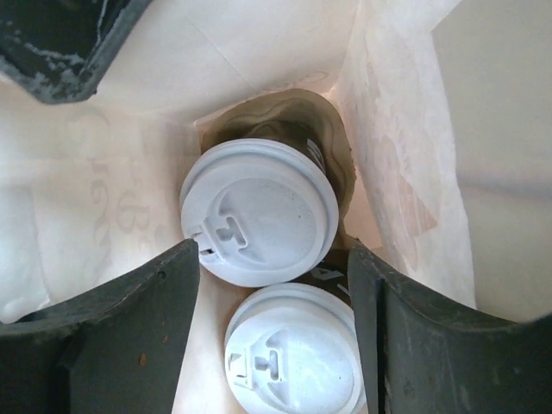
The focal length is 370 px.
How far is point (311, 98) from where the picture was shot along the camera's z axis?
0.231m

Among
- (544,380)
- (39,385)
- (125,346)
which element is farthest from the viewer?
(125,346)

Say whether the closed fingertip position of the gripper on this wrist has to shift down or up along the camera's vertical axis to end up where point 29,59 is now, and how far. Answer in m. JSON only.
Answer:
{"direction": "up", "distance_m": 0.047}

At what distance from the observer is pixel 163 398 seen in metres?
0.109

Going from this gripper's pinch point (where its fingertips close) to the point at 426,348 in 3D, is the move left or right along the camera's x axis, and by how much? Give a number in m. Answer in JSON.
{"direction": "right", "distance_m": 0.027}

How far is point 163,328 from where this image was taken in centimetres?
10.9

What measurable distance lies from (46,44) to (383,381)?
0.107 metres

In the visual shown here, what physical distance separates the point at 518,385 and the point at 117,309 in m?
0.075

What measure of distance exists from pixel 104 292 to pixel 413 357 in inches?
2.89

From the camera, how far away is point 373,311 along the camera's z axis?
3.98 inches

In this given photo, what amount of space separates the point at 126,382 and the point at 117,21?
0.077 metres

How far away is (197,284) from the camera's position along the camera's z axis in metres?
0.146

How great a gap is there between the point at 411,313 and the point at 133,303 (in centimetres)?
6.4

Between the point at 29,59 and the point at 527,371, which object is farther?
the point at 29,59

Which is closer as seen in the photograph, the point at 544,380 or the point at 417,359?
the point at 544,380

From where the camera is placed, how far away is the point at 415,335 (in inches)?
2.70

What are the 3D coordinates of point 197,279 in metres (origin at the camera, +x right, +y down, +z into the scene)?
(-0.031, 0.028, 0.145)

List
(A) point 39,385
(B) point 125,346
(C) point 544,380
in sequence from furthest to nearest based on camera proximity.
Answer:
(B) point 125,346 > (A) point 39,385 > (C) point 544,380

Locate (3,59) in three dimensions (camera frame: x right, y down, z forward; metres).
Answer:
(-0.054, -0.030, 0.075)

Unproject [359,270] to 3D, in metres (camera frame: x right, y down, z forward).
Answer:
(0.028, 0.021, 0.123)

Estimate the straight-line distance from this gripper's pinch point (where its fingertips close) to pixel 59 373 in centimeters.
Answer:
9.5

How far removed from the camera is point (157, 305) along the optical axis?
4.07 inches

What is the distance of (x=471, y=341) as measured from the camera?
48 mm

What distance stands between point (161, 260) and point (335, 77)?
0.506 ft

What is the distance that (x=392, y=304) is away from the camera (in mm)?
85

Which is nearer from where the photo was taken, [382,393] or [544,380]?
[544,380]

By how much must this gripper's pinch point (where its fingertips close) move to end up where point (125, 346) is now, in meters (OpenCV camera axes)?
(-0.033, 0.014, -0.065)
